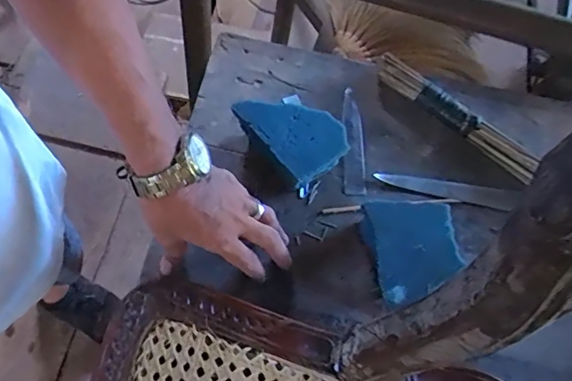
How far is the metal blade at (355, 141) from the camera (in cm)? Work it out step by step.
Edge pixels: (351, 89), (353, 195)
Physical size ≈ 12.8 cm
Apparent size = √((353 - 351)² + (195 - 89)²) = 106 px
Focal length ≈ 500 px
Depth = focal length × physical size / apparent size = 500 × 12.8 / 106 = 60.4 cm
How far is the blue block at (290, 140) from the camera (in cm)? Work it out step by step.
Edge pixels: (236, 102), (309, 183)
Physical size ≈ 12.5 cm
Apparent size = √((309 - 236)² + (183 - 102)²) = 109 px
Depth = focal length × physical size / apparent size = 500 × 12.5 / 109 = 57.3 cm
